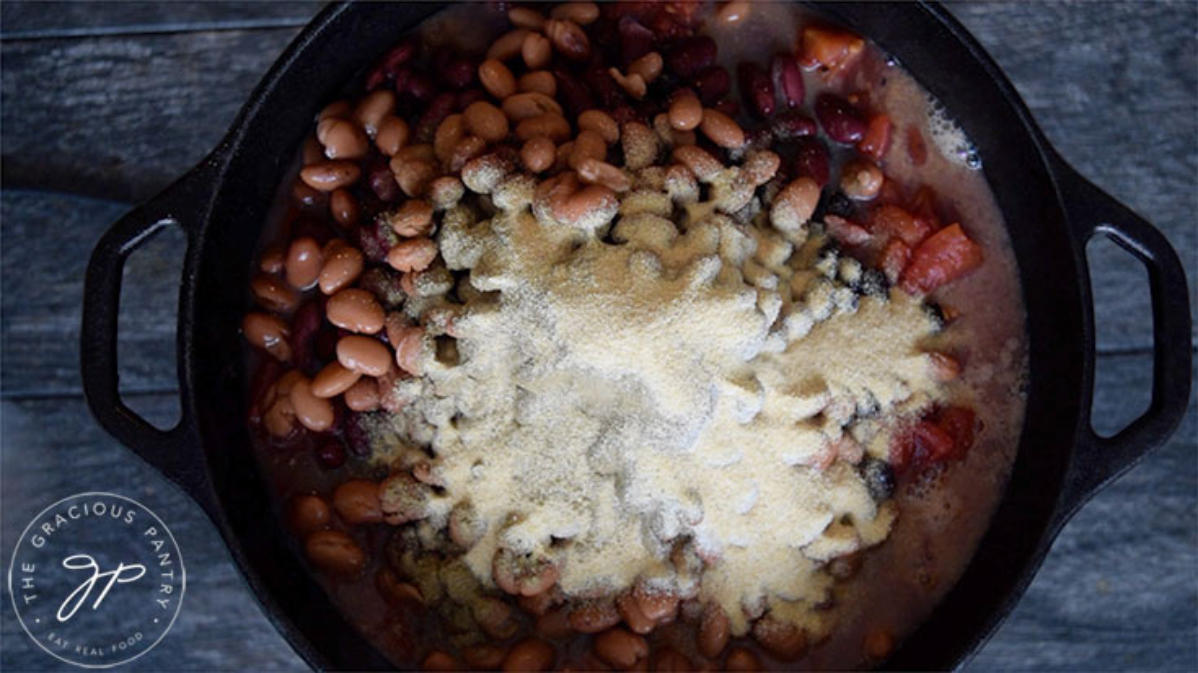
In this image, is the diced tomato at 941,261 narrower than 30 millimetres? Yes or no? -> Yes
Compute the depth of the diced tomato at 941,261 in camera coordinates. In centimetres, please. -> 51 centimetres
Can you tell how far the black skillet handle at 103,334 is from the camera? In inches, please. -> 19 inches
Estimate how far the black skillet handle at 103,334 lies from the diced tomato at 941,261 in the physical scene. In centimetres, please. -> 24 centimetres
